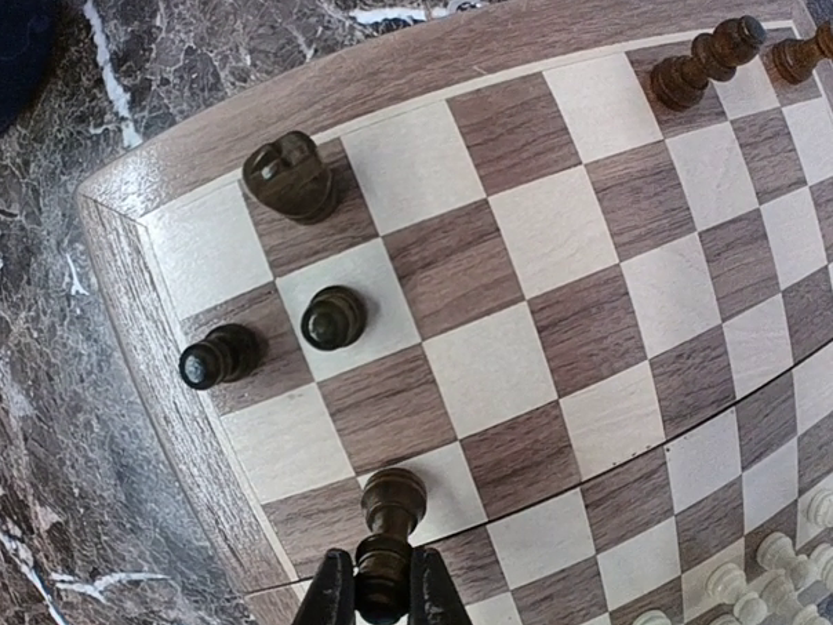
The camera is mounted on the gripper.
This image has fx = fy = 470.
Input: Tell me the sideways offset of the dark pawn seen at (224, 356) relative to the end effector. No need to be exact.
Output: Measured sideways from the fingers, the position of the dark pawn seen at (224, 356) is 0.04 meters to the left.
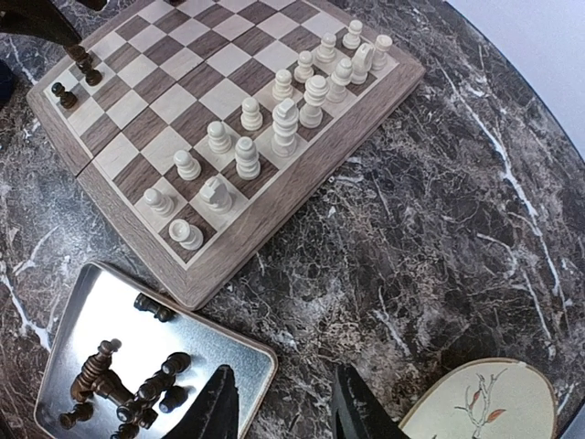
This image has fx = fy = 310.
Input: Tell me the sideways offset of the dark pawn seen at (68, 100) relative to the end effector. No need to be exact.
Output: Measured sideways from the fingers, the position of the dark pawn seen at (68, 100) is 0.19 meters to the left.
